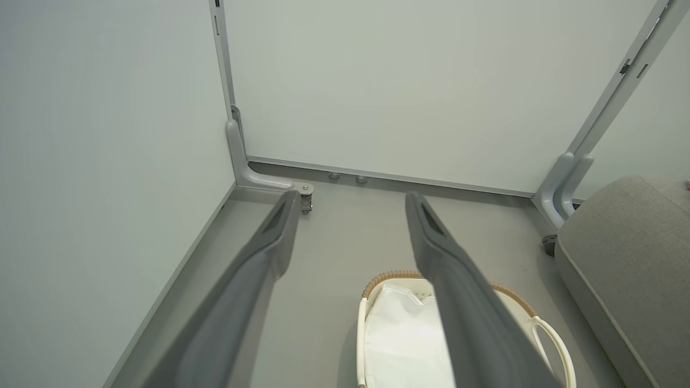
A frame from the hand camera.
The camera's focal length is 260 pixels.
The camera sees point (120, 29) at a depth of 12.3 inches.
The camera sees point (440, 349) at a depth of 18.8 inches.
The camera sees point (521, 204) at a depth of 37.4 inches.
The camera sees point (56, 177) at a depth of 10.3 inches.
